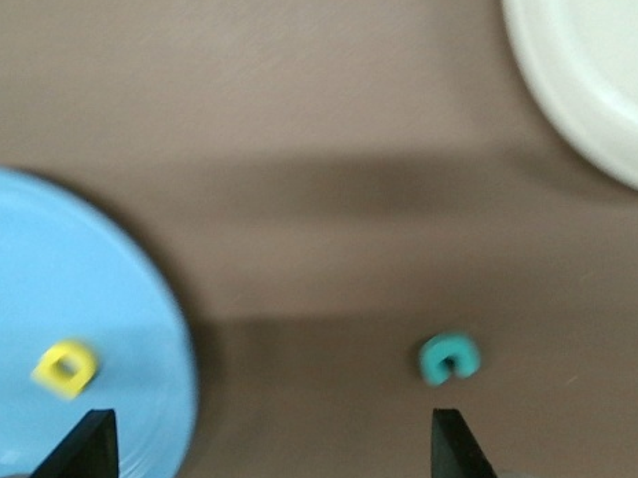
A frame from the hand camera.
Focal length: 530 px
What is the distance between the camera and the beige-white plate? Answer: 215 mm
